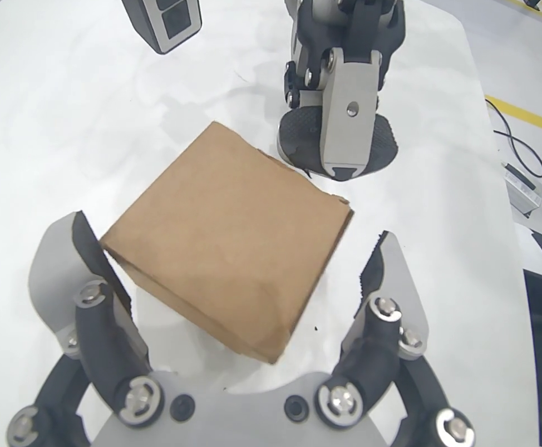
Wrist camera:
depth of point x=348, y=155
Somewhere near 118 mm.
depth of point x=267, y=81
Somewhere near 274 mm.
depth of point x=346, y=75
Somewhere near 107 mm.
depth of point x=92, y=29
Somewhere near 250 mm.
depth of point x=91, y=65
Somewhere near 231 mm.
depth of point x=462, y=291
Somewhere near 225 mm.
